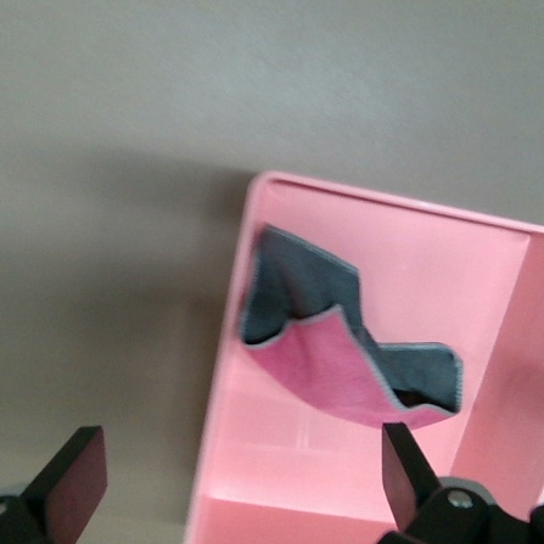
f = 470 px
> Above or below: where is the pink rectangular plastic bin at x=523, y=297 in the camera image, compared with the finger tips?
Above.
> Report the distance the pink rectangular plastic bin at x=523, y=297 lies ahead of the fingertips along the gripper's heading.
About 8.7 inches.
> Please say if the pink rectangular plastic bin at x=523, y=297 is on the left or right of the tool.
Right.
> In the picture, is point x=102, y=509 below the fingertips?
Yes.
